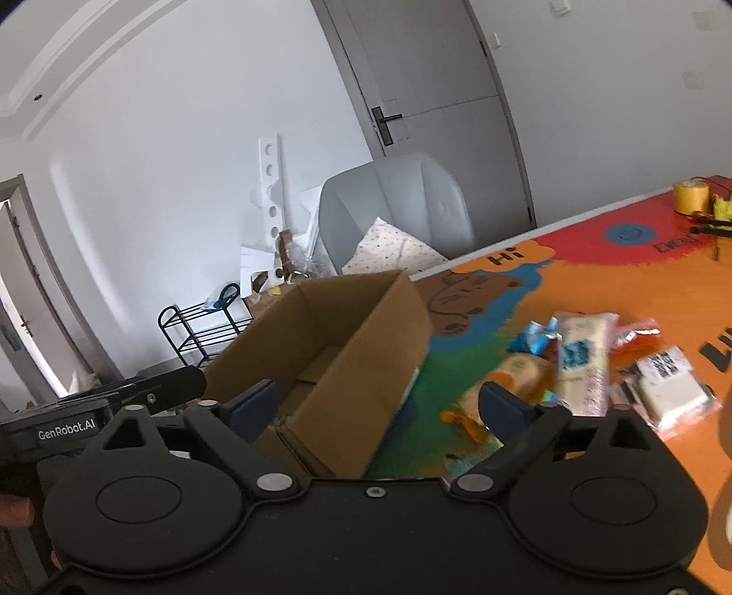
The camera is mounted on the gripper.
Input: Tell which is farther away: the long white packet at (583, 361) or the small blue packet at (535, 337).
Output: The small blue packet.
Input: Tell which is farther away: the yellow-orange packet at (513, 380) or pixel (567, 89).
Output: Pixel (567, 89).
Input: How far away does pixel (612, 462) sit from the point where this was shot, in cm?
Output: ~5.3 cm.
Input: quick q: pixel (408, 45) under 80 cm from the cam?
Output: No.
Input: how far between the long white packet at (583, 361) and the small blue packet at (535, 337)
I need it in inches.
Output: ~2.3 in.
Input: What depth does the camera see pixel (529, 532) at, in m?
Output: ~0.041 m.
